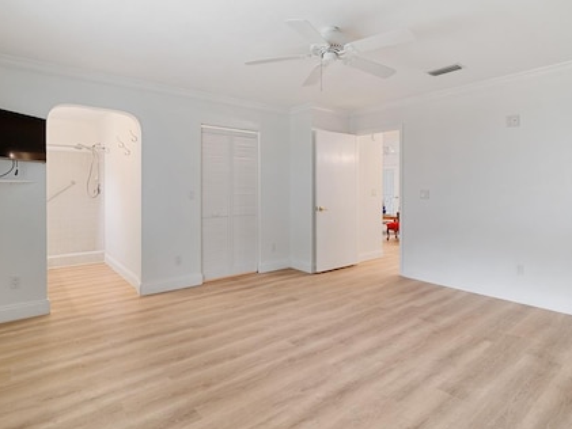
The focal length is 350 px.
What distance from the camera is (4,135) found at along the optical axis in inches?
128

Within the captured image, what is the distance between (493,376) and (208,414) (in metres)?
1.90

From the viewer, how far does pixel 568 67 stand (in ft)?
11.2

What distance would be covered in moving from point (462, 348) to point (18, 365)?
337cm

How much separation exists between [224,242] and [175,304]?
1299 millimetres

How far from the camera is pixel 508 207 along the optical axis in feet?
13.1

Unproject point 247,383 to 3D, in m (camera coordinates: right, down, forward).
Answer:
(-0.25, 1.11, 2.44)

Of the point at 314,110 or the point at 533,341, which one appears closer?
the point at 533,341

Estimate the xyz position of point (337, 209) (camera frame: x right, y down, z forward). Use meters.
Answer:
(0.83, -0.10, 5.58)

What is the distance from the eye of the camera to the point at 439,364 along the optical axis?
264 cm

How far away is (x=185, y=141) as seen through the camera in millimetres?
4591

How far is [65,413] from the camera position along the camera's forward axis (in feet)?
7.15

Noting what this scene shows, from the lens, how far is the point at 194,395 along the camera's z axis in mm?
2325

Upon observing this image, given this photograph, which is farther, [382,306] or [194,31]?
[382,306]

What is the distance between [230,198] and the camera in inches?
203

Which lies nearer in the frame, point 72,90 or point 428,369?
point 428,369

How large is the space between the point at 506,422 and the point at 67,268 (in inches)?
240

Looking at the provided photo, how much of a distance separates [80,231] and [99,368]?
4136 millimetres

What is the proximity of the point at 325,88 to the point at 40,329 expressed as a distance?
155 inches

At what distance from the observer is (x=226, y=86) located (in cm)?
434

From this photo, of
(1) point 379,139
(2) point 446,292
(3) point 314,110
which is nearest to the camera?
(2) point 446,292

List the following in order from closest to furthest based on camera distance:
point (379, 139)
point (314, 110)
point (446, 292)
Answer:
1. point (446, 292)
2. point (314, 110)
3. point (379, 139)

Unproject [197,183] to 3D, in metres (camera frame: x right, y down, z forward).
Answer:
(-1.16, -0.43, 4.74)
